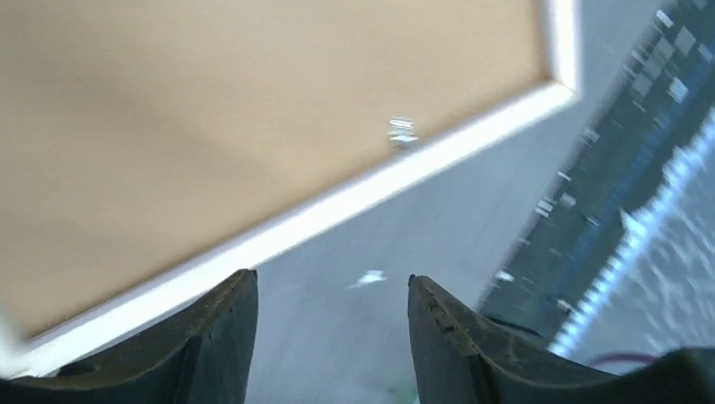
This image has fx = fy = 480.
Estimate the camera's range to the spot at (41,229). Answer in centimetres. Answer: 20.8 centimetres
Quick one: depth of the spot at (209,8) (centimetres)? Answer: 20.2 centimetres
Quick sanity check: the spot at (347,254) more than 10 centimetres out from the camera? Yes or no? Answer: Yes
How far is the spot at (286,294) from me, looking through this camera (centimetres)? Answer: 27.7 centimetres
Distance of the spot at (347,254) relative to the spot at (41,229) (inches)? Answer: 6.2 inches
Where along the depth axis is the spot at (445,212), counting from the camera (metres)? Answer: 0.303 metres
